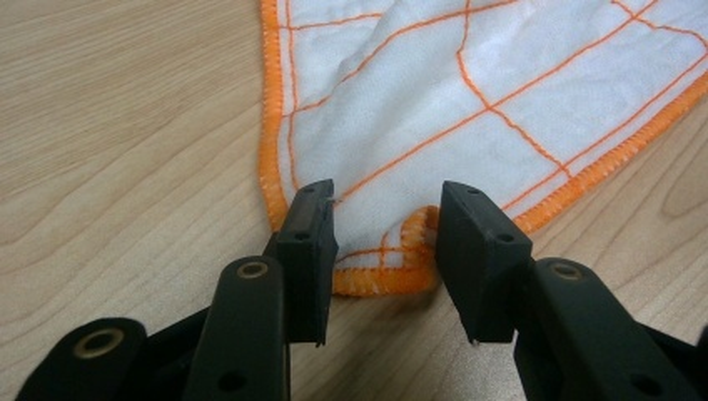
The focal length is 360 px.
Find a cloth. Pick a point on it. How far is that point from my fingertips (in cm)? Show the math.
Where the fingertips would meet: at (385, 224), depth ≈ 11.4 cm
Cloth: at (468, 82), depth ≈ 14.3 cm
Ahead = object depth − fingertip depth = 14.3 − 11.4 = 2.9 cm
Right of the fingertips ≈ 3.6 cm
Down from the fingertips ≈ -5.4 cm
Straight-line distance = √(ahead² + right² + down²) = √(2.9² + 3.6² + (-5.4)²) = 7.1 cm
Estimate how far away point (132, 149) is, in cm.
12.7
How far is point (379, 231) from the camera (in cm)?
10.0
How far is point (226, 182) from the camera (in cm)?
12.2
